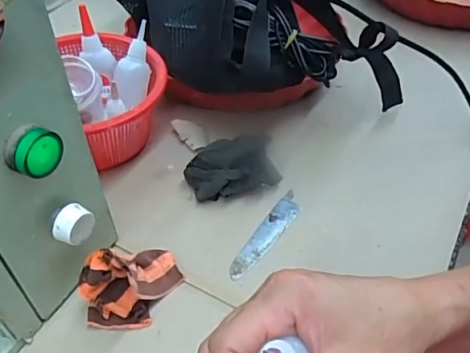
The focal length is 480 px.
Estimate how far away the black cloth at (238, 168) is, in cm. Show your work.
Edges: (185, 180), (267, 156)
Real size across the line of sight ≈ 7.9 cm
Apparent size = √((267 − 185)² + (180 − 156)²) = 85 px
Distance = focal length × real size ÷ apparent size = 480 × 7.9 ÷ 85 = 44.6 cm
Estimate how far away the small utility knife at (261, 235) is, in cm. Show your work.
Edges: (293, 201), (230, 279)
Real size across the line of sight ≈ 8.5 cm
Apparent size = √((293 − 230)² + (279 − 201)²) = 100 px
Distance = focal length × real size ÷ apparent size = 480 × 8.5 ÷ 100 = 40.8 cm
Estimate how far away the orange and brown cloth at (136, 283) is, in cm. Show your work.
Edges: (78, 281), (183, 280)
Real size across the line of sight ≈ 7.6 cm
Apparent size = √((183 − 78)² + (281 − 280)²) = 105 px
Distance = focal length × real size ÷ apparent size = 480 × 7.6 ÷ 105 = 34.7 cm
